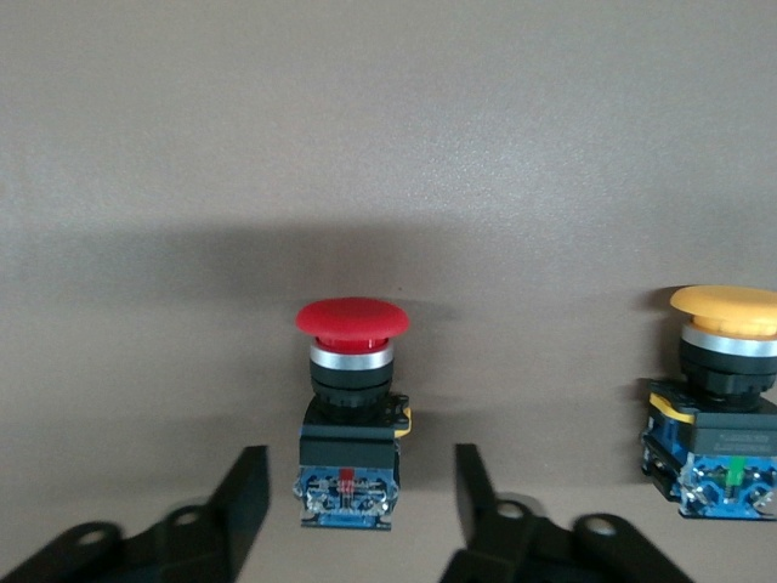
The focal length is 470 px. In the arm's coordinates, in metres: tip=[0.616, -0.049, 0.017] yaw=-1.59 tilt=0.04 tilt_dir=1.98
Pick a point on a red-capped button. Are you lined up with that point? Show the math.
Red-capped button: at (353, 402)
Spot straight below the gripper: (360, 464)
Offset right in the image ~ -0.001 m
Offset up in the image ~ 0.025 m
Image right, in the arm's axes = (cos(yaw), sin(yaw)) = (cos(-1.59), sin(-1.59)) = (-0.019, -1.000)
Image up, in the arm's axes = (-sin(yaw), cos(yaw)) = (1.000, -0.019)
Move = offset right * image right + offset up * image up = -0.001 * (-0.019, -1.000) + 0.025 * (1.000, -0.019) = (0.025, 0.001) m
New position = tip + move = (0.616, -0.049) + (0.025, 0.001) = (0.641, -0.048) m
Distance to move = sqrt(0.025**2 + 0.001**2) = 0.025 m
Lined up (within 0.02 m)? 0.025 >= 0.02, so no
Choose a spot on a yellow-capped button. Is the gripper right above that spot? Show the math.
Yellow-capped button: at (722, 402)
Spot straight below the gripper: (360, 464)
Offset right in the image ~ 0.121 m
Offset up in the image ~ 0.024 m
Image right, in the arm's axes = (cos(yaw), sin(yaw)) = (cos(-1.59), sin(-1.59)) = (-0.019, -1.000)
Image up, in the arm's axes = (-sin(yaw), cos(yaw)) = (1.000, -0.019)
Move = offset right * image right + offset up * image up = 0.121 * (-0.019, -1.000) + 0.024 * (1.000, -0.019) = (0.022, -0.121) m
New position = tip + move = (0.616, -0.049) + (0.022, -0.121) = (0.638, -0.170) m
Distance to move = sqrt(0.022**2 + (-0.121)**2) = 0.123 m
Lined up (within 0.02 m)? 0.123 >= 0.02, so no
